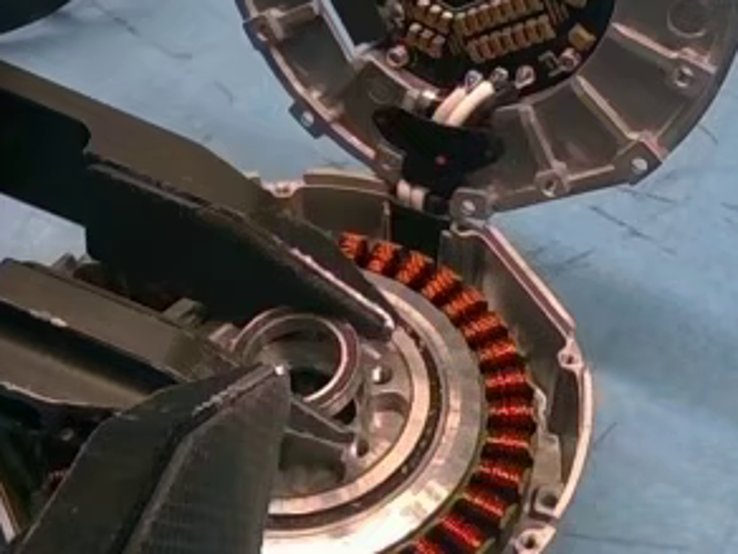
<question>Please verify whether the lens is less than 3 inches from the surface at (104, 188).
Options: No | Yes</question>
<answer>No</answer>
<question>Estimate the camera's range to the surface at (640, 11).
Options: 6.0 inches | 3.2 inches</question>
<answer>6.0 inches</answer>
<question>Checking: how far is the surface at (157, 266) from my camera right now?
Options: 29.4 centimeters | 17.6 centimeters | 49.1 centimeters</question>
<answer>17.6 centimeters</answer>
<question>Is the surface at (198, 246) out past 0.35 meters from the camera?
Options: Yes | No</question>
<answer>No</answer>
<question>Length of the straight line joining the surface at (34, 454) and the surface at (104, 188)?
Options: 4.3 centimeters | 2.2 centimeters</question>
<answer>4.3 centimeters</answer>
